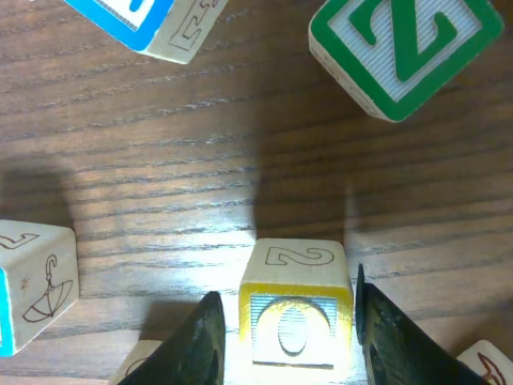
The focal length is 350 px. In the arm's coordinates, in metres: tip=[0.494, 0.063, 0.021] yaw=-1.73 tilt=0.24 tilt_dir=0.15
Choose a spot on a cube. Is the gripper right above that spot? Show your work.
Cube: at (294, 289)
Spot straight below the gripper: (282, 318)
Error right in the image ≈ 0.003 m
Error up in the image ≈ 0.012 m
Image right, in the arm's axes = (cos(yaw), sin(yaw)) = (cos(-1.73), sin(-1.73)) = (-0.159, -0.987)
Image up, in the arm's axes = (-sin(yaw), cos(yaw)) = (0.987, -0.159)
Move = error right × image right + error up × image up = 0.003 × (-0.159, -0.987) + 0.012 × (0.987, -0.159) = (0.011, -0.005) m
New position = tip + move = (0.494, 0.063) + (0.011, -0.005) = (0.505, 0.058) m
Distance to move = √(0.011² + (-0.005)²) = 0.012 m
Lined up (within 0.02 m)? 0.012 < 0.02, so yes
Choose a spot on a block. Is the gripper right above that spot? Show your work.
Block: at (12, 288)
Spot straight below the gripper: (282, 318)
Error right in the image ≈ -0.077 m
Error up in the image ≈ 0.006 m
Image right, in the arm's axes = (cos(yaw), sin(yaw)) = (cos(-1.73), sin(-1.73)) = (-0.159, -0.987)
Image up, in the arm's axes = (-sin(yaw), cos(yaw)) = (0.987, -0.159)
Move = error right × image right + error up × image up = -0.077 × (-0.159, -0.987) + 0.006 × (0.987, -0.159) = (0.018, 0.075) m
New position = tip + move = (0.494, 0.063) + (0.018, 0.075) = (0.512, 0.138) m
Distance to move = √(0.018² + 0.075²) = 0.077 m
Lined up (within 0.02 m)? 0.077 ≥ 0.02, so no
